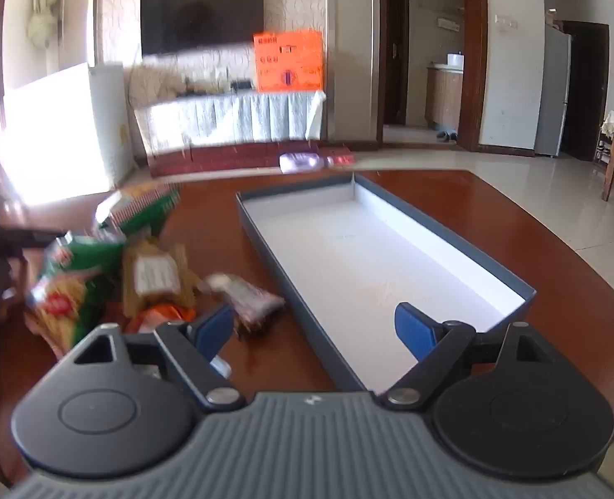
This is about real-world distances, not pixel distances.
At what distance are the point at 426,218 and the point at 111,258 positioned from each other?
12.35 inches

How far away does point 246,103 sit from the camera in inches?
67.00

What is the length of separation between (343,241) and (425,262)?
0.305ft

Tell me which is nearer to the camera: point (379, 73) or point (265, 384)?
point (265, 384)

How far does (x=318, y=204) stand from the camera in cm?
41.0

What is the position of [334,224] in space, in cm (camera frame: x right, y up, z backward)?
(3.3, 3.0, -37.1)

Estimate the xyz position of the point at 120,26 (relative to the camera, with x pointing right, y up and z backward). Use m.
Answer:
(-1.471, 1.687, -1.569)

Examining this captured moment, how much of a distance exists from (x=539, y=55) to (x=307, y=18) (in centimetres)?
231.4

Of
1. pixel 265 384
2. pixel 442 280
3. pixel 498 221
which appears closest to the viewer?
pixel 265 384

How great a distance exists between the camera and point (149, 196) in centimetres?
29.0

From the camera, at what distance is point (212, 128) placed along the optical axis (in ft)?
5.84

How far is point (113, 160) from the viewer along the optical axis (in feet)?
5.71

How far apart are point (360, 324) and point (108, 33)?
272.4 centimetres

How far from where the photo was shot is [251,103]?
5.614ft

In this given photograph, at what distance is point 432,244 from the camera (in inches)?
12.05

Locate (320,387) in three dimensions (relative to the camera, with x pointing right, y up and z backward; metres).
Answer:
(0.009, -0.093, -0.191)

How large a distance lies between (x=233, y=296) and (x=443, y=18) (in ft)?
13.46

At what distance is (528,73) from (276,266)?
128.14 inches

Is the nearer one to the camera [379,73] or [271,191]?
[271,191]

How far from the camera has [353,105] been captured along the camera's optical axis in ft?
7.08

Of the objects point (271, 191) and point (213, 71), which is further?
point (213, 71)

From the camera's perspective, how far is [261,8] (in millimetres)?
1636

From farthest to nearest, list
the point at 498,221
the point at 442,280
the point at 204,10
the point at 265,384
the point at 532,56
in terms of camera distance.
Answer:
1. the point at 532,56
2. the point at 204,10
3. the point at 498,221
4. the point at 442,280
5. the point at 265,384
